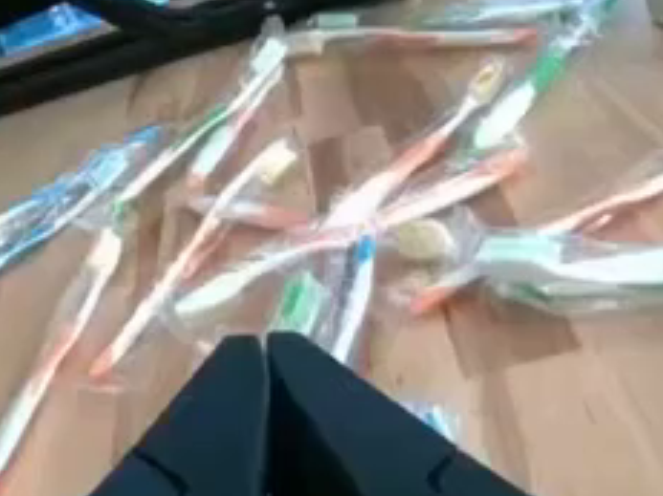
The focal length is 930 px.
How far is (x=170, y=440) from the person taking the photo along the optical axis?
0.076m

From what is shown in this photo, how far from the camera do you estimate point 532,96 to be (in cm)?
52.1

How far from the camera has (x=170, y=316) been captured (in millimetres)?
428

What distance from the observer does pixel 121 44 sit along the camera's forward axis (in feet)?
2.549

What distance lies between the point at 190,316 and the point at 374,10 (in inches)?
14.76

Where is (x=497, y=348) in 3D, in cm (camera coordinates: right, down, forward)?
(6.1, 3.7, 36.7)

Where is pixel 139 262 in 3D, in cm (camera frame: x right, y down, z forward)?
(-10.3, 0.7, 48.4)

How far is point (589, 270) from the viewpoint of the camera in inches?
14.85

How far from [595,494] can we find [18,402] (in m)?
0.244

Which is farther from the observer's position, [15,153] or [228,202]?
[15,153]

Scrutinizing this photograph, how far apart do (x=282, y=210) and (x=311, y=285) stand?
0.288 feet

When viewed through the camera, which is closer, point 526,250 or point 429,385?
point 429,385

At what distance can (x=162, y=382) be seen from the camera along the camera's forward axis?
15.62 inches

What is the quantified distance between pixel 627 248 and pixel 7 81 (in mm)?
579

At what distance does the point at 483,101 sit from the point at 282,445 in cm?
46.6

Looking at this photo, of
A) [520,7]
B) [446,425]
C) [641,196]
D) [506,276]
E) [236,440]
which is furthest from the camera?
[520,7]

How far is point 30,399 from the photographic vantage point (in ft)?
1.334

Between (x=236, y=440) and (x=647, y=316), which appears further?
(x=647, y=316)

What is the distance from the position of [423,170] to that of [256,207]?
0.288 ft

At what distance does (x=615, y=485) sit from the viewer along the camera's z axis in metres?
0.303

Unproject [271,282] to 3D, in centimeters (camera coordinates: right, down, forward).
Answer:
(-2.9, 1.5, 42.6)

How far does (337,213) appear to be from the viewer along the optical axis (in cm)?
45.6

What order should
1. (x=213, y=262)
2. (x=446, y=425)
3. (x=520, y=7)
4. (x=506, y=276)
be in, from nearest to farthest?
(x=446, y=425) → (x=506, y=276) → (x=213, y=262) → (x=520, y=7)
